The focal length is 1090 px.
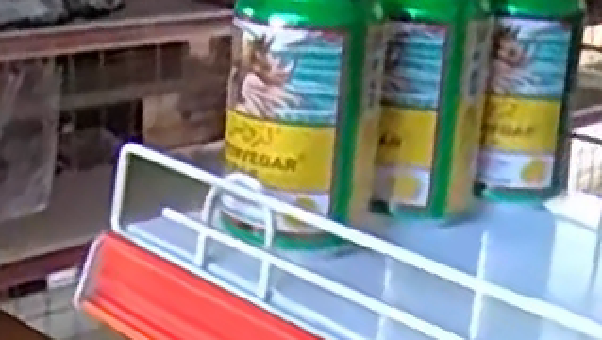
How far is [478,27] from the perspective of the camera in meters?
0.485

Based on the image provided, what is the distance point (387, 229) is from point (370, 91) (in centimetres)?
9.5

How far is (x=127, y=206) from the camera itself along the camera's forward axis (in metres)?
0.492

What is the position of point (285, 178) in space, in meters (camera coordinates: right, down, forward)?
(-0.006, 0.003, 0.448)

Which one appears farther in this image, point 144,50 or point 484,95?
point 144,50

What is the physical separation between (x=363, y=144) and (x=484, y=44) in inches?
3.27

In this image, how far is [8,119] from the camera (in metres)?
1.127

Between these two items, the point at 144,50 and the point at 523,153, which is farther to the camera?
the point at 144,50

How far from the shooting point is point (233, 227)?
465 millimetres

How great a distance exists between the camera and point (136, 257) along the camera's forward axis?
474mm

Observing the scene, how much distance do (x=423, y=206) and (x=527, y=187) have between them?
7.1 centimetres

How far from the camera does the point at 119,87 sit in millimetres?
1684

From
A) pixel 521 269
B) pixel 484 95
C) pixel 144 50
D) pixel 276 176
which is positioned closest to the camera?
pixel 276 176

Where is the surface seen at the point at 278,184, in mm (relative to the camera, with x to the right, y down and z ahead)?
(-9, 6, 451)

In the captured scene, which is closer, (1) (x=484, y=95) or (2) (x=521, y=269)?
(1) (x=484, y=95)

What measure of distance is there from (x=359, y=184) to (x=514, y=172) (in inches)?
4.50

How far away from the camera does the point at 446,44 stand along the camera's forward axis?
48.4 cm

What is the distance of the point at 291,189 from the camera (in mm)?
440

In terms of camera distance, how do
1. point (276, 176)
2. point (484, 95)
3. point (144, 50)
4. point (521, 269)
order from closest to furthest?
point (276, 176) < point (484, 95) < point (521, 269) < point (144, 50)

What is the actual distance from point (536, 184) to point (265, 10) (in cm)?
18.3

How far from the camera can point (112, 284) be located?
1.572ft

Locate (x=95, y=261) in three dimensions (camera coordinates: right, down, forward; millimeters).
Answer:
(-90, 40, 478)

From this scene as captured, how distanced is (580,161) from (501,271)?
2348 millimetres
